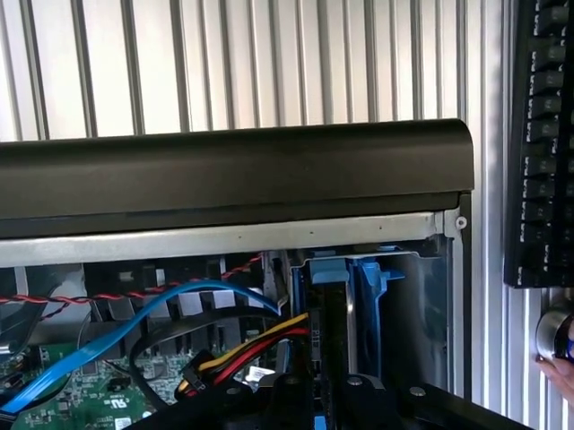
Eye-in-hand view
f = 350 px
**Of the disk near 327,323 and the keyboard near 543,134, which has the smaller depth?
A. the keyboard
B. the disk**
B.

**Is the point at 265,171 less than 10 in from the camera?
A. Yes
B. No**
A.

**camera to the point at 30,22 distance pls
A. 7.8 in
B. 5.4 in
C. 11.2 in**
C.

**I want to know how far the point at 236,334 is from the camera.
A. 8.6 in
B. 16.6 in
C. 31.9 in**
A.

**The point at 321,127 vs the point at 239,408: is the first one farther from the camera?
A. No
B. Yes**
B.

